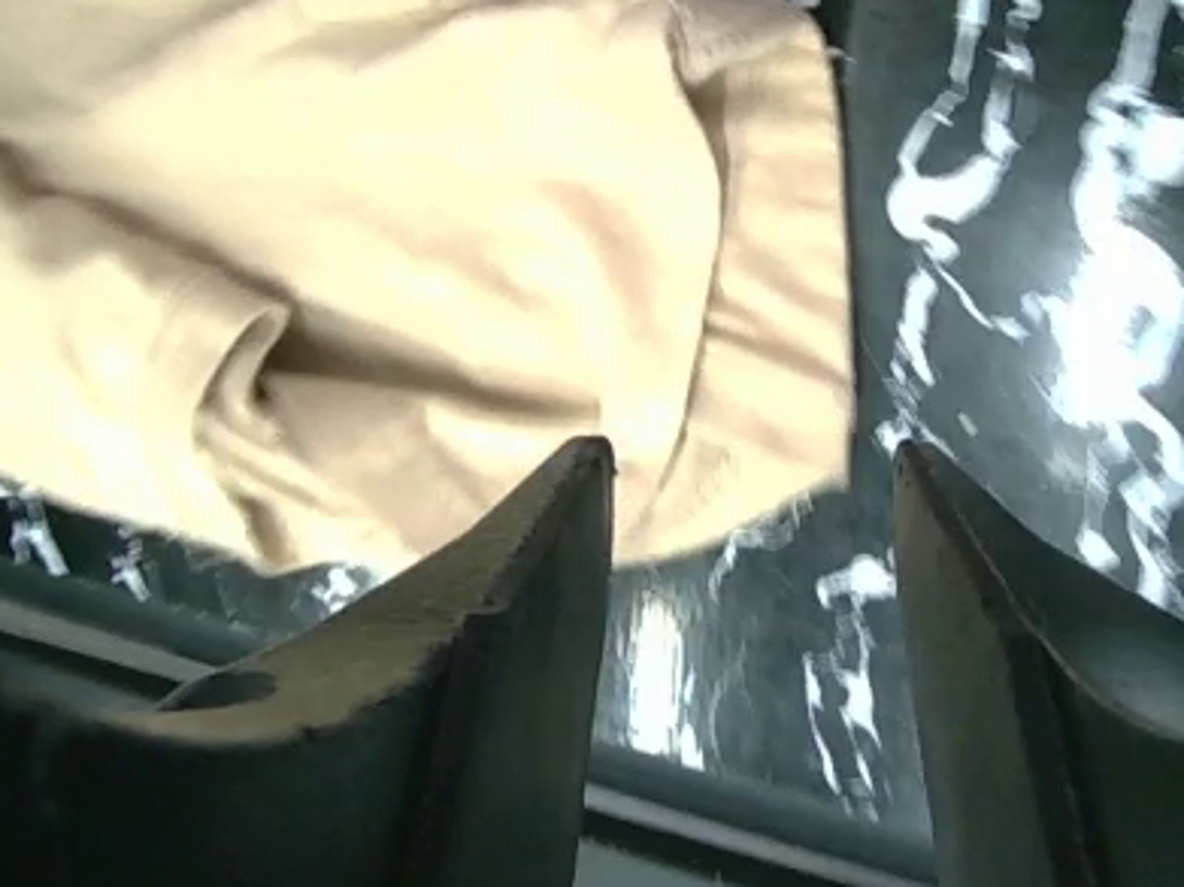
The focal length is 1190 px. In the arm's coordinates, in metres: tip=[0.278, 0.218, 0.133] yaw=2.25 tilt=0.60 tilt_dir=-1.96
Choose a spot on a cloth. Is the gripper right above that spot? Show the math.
Cloth: pixel (246, 237)
Spot straight below the gripper: (929, 212)
Error right in the picture ~ -0.168 m
Error up in the picture ~ -0.014 m
Picture right, in the arm's axes = (cos(yaw), sin(yaw)) = (cos(2.25), sin(2.25)) = (-0.628, 0.778)
Picture up, in the arm's axes = (-sin(yaw), cos(yaw)) = (-0.778, -0.628)
Move = error right * picture right + error up * picture up = -0.168 * (-0.628, 0.778) + (-0.014) * (-0.778, -0.628) = (0.116, -0.122) m
Target = tip + move = (0.278, 0.218) + (0.116, -0.122) = (0.394, 0.096) m
Length of the move = sqrt(0.116**2 + (-0.122)**2) = 0.168 m
Lined up (within 0.02 m)? 0.168 >= 0.02, so no
